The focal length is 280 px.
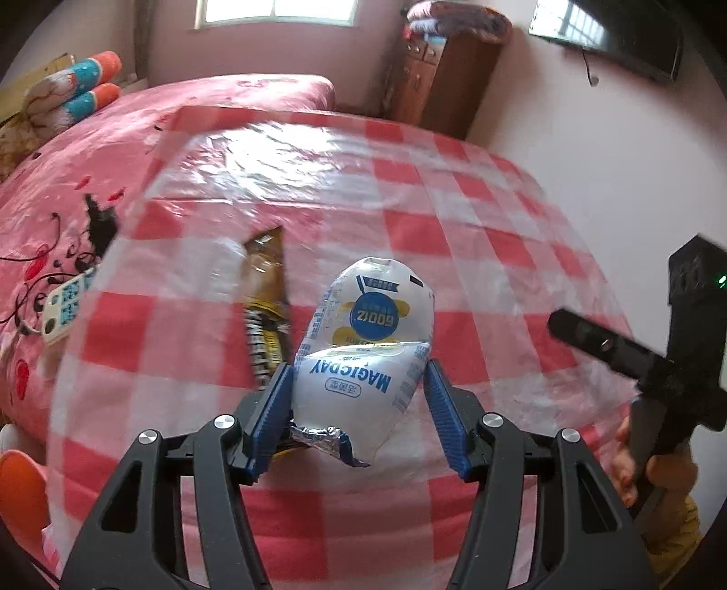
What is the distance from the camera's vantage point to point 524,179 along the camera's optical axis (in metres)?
0.401

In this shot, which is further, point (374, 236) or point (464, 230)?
point (464, 230)

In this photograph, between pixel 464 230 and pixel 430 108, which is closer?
pixel 464 230

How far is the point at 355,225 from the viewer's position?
9.08 inches

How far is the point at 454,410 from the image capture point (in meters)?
0.081

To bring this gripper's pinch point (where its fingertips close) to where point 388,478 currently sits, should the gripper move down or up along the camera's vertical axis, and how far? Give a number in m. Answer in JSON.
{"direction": "down", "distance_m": 0.061}

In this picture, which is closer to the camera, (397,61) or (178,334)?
(178,334)

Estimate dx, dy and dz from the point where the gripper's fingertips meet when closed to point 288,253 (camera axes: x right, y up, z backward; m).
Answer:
(-0.052, 0.066, -0.069)

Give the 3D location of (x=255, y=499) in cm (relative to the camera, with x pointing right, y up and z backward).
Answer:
(-5.2, -10.1, -10.4)

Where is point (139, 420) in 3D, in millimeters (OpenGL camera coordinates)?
(-124, -70, -109)

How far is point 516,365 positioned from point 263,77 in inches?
63.08

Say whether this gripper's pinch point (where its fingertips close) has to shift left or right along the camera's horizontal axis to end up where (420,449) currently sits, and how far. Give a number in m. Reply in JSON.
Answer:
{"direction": "right", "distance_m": 0.034}

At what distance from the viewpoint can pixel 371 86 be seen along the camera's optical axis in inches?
74.91

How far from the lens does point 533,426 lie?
0.503 feet

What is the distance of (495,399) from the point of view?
16.2 cm

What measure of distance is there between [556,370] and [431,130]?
1540 mm

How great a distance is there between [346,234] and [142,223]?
0.613ft

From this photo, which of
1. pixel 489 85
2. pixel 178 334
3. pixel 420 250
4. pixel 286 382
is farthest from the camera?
pixel 489 85

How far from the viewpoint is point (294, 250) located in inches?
7.94

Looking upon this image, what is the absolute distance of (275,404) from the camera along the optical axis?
9.0 centimetres

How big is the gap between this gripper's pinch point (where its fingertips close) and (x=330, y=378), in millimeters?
28

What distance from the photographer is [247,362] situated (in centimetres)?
14.7

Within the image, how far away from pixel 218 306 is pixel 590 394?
0.311 metres

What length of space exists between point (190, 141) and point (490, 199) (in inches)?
16.04

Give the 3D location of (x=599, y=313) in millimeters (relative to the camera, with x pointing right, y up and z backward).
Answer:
(292, -21, -245)

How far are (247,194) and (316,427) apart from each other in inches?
8.42

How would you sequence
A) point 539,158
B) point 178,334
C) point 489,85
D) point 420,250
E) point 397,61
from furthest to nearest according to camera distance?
point 397,61 > point 489,85 > point 539,158 > point 420,250 > point 178,334
